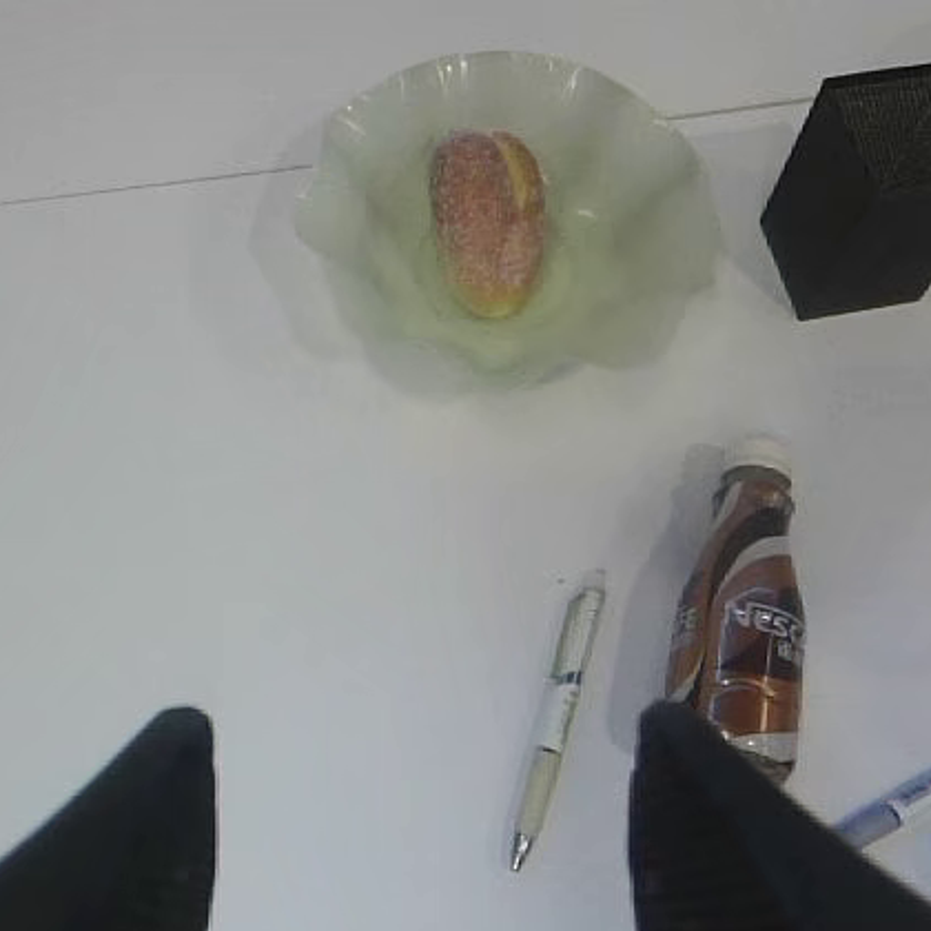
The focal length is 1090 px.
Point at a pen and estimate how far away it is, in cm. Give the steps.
Pixel: (581, 621)
Edge pixels: (516, 870), (594, 570)
Size in the image = √((594 − 516)² + (870 − 570)²) = 310 px
Physical size ≈ 14.9 cm
Depth = focal length × physical size ÷ size in the image = 1090 × 14.9 ÷ 310 = 52.4 cm
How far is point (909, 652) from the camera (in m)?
0.53
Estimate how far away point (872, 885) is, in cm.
8.2
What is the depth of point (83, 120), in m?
0.67
